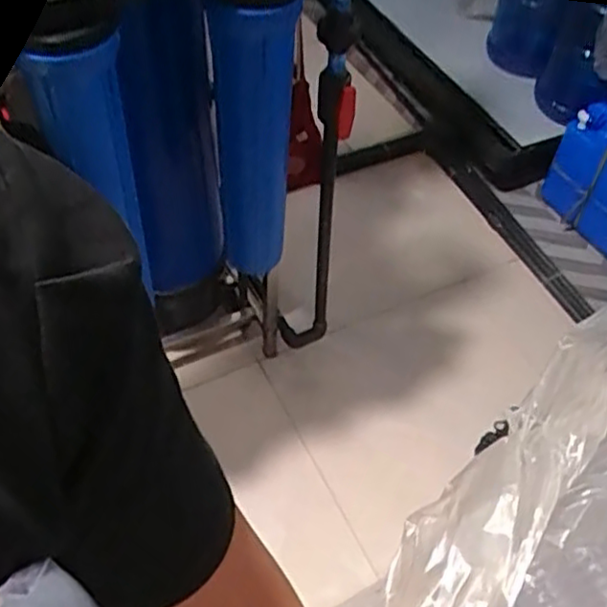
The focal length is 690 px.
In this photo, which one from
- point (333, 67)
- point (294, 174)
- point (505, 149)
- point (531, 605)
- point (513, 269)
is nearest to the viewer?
point (531, 605)

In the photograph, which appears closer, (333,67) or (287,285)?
(333,67)

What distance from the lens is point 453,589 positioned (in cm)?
46.7

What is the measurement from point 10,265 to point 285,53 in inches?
29.65

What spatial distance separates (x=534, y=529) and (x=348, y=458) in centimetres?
100.1

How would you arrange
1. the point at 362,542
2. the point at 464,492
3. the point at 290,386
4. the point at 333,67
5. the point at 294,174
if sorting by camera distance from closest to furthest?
1. the point at 464,492
2. the point at 333,67
3. the point at 294,174
4. the point at 362,542
5. the point at 290,386

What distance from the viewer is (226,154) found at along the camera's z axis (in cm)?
109.1

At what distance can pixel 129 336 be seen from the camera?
241mm

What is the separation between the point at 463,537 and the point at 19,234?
40.2 centimetres

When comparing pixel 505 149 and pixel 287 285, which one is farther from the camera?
pixel 505 149

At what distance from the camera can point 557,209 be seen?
206.5cm

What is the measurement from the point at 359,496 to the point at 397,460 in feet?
0.381

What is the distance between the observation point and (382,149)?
232.0 cm

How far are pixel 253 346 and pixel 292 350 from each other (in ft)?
0.332

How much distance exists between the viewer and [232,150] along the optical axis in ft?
3.520

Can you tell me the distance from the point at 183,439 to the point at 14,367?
0.110m

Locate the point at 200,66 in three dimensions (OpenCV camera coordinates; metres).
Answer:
(-0.183, -0.421, 1.217)

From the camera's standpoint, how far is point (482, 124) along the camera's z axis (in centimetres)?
207.6

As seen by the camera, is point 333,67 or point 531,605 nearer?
point 531,605

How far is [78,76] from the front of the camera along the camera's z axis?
2.659ft

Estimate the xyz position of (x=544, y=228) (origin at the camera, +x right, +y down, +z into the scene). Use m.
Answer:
(0.724, -0.226, 2.062)

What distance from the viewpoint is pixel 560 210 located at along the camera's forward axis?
2.044m

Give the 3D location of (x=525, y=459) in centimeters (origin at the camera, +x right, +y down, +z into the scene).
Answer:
(18.5, 13.0, 57.5)
